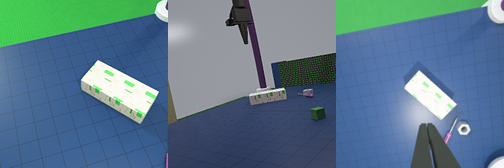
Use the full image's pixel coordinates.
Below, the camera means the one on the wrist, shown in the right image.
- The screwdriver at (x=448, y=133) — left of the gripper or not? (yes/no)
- no
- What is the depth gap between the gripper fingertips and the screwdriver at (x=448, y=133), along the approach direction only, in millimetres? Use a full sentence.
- The approach depth from the fingertips to the screwdriver at (x=448, y=133) is about 254 millimetres.
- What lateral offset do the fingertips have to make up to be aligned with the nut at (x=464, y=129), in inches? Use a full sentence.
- The lateral shift required before the jaws line up with the nut at (x=464, y=129) is 6.7 inches right.
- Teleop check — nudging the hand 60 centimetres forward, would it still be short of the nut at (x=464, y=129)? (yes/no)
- no
